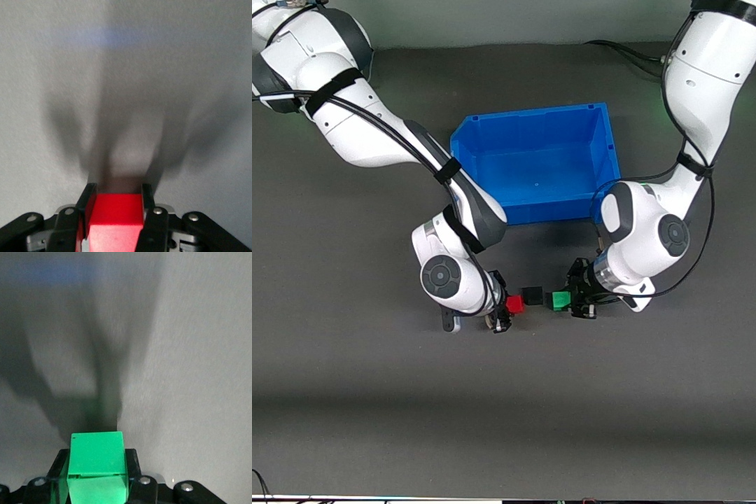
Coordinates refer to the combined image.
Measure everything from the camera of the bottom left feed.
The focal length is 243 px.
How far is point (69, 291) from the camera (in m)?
0.12
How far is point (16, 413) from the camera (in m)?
0.17
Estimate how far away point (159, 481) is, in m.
0.22
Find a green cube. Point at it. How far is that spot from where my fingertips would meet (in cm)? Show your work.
Where the fingertips would meet: at (98, 473), depth ~ 16.4 cm
Green cube: at (96, 466), depth ~ 13.9 cm
Ahead = object depth - fingertip depth = 13.9 - 16.4 = -2.5 cm
Right of the fingertips ~ 0.0 cm
Down from the fingertips ~ -1.3 cm
Total distance = sqrt(ahead**2 + right**2 + down**2) = sqrt((-2.5)**2 + 0.0**2 + (-1.3)**2) = 2.8 cm
